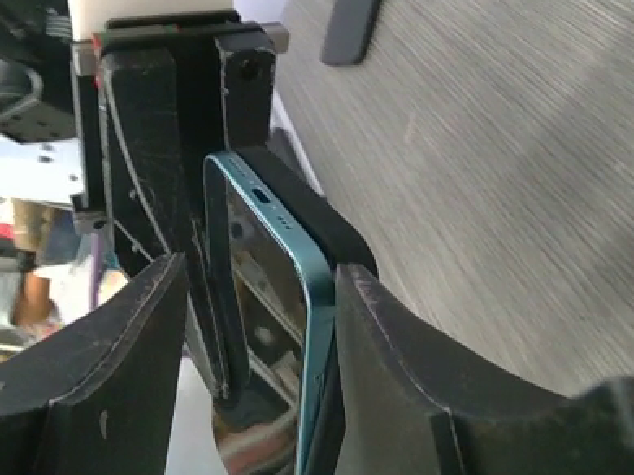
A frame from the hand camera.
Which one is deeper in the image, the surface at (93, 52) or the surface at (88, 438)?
surface at (93, 52)
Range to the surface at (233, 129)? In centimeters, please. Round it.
22
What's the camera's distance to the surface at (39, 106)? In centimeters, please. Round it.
30
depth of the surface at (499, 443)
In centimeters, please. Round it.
5
